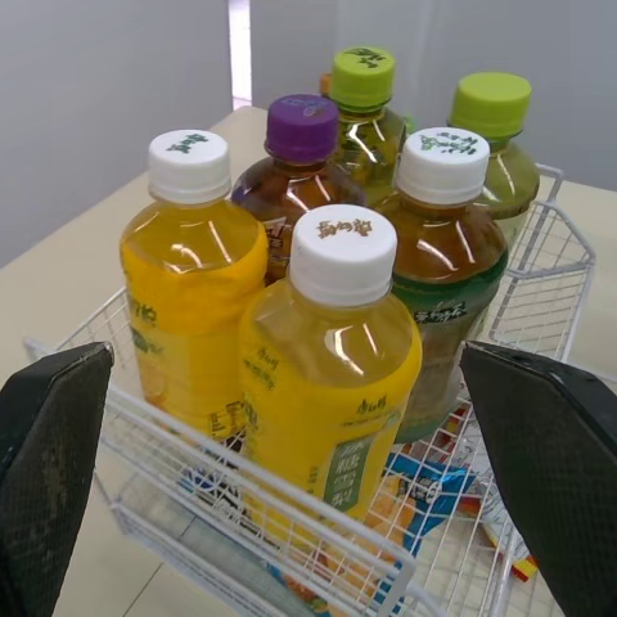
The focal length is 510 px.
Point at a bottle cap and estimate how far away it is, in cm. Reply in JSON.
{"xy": [342, 251], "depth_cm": 14.6}
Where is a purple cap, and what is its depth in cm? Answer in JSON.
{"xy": [302, 121], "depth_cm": 21.0}
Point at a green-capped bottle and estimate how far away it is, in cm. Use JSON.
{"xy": [491, 102], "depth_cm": 21.6}
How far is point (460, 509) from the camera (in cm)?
36.2
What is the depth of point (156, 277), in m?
0.20
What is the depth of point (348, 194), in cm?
24.0
